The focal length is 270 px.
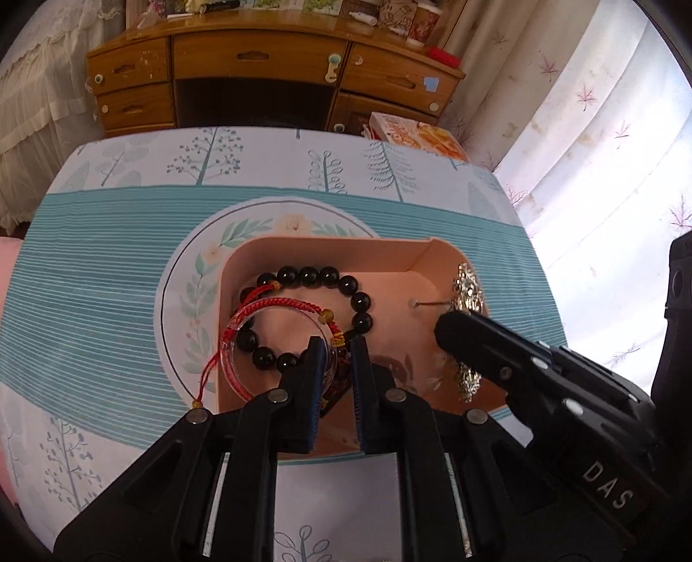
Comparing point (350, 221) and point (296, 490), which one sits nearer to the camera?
point (296, 490)

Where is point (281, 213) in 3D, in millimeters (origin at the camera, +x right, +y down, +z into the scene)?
(-50, -53, 225)

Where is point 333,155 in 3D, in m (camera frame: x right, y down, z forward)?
(-0.006, -0.140, 0.294)

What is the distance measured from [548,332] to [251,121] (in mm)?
980

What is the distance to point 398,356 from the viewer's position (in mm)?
191

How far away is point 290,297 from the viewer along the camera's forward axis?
0.611ft

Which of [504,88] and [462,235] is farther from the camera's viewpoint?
[504,88]

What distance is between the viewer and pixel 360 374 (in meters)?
0.09

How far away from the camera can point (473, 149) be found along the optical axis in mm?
716

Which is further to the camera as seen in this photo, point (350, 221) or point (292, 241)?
point (350, 221)

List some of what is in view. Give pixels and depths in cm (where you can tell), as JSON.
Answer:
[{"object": "pink tray", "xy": [329, 251], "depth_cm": 18.9}, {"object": "patterned tablecloth", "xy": [87, 281]}, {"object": "red cord bracelet", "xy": [277, 309]}, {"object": "clear bangle", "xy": [236, 346]}, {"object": "black bead bracelet", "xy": [320, 277]}, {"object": "silver hair comb", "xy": [466, 294]}]

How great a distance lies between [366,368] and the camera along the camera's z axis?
0.10 meters

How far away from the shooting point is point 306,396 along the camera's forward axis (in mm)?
81

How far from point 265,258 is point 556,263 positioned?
533mm

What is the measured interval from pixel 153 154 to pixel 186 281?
0.577 feet

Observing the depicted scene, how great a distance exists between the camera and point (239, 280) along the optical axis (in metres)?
0.17

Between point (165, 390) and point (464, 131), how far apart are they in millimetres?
992

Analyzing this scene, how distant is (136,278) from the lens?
0.16 metres
